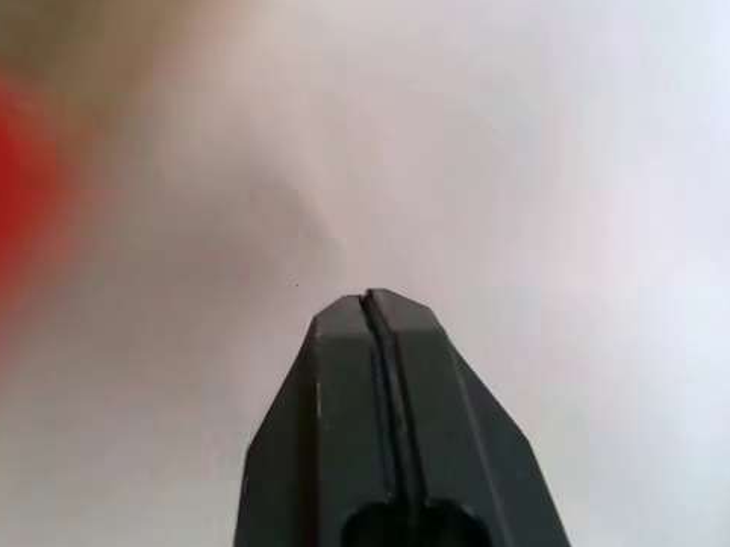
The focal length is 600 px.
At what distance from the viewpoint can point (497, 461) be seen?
6.2 cm

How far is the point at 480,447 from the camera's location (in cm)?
6.2

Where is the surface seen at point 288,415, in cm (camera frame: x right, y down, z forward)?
(-0.8, 1.5, 6.5)

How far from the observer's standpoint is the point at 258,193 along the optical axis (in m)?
0.120

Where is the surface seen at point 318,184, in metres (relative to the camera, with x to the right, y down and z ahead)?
(-0.010, -0.019, 0.126)

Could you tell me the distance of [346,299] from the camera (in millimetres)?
91

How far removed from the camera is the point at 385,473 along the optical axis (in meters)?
0.059

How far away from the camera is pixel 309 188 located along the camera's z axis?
0.125 metres

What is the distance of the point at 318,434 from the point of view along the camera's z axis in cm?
6.2

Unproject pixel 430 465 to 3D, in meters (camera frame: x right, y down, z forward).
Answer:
(0.006, 0.019, 0.059)

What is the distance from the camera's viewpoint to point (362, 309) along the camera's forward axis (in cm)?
8.5

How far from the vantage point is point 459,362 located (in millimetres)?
72
